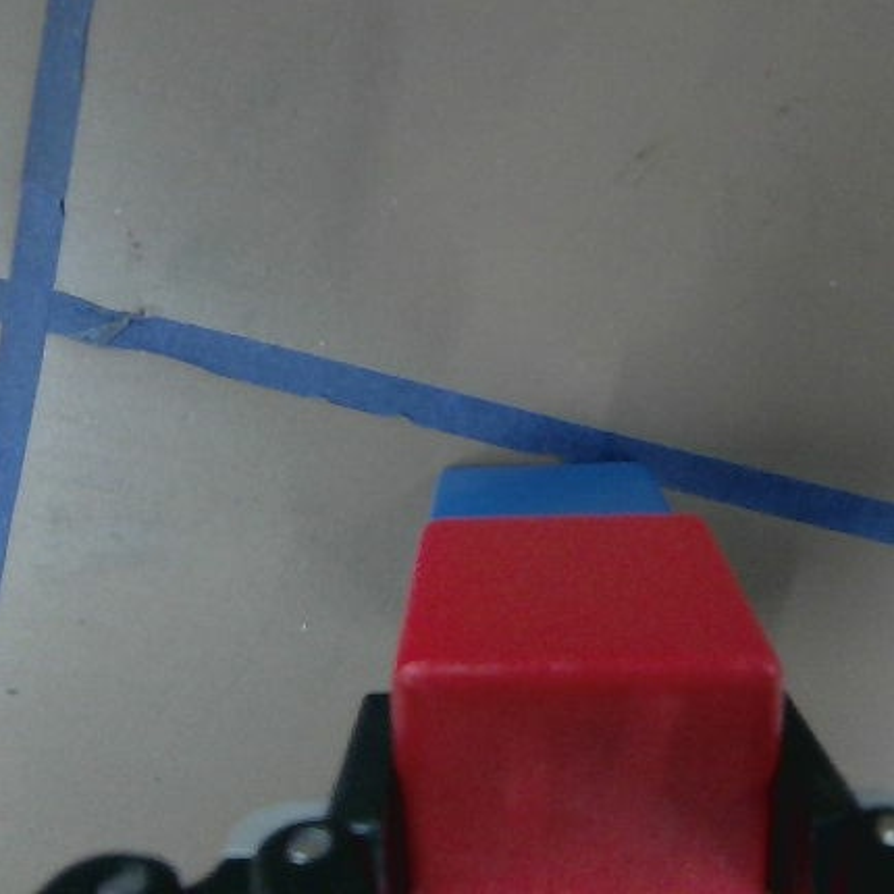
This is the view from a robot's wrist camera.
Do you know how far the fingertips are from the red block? approximately 3.6 cm
